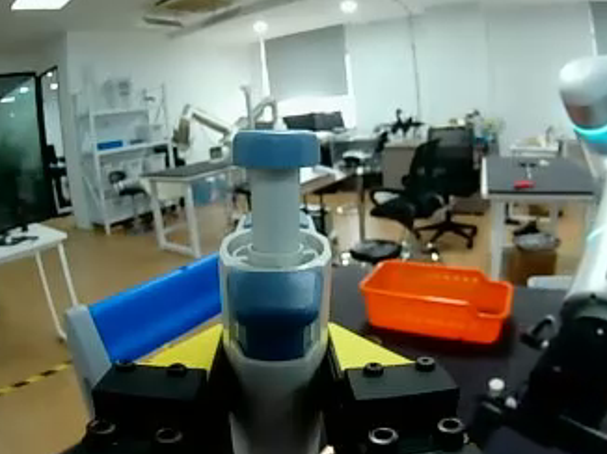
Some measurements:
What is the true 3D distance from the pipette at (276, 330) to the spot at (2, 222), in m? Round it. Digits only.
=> 6.1
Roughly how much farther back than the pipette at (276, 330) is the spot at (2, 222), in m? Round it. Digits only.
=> 4.4
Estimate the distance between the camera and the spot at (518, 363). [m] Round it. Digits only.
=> 0.6
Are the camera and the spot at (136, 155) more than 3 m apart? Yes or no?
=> Yes
